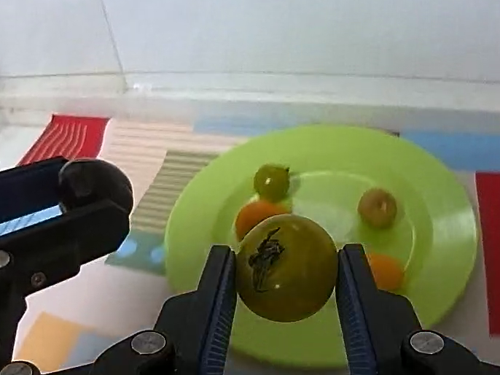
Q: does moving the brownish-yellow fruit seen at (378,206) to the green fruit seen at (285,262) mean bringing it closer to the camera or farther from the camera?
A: closer
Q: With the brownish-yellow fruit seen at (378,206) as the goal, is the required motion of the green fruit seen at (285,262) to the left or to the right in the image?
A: right
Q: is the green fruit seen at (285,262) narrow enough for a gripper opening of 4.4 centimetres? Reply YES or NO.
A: YES
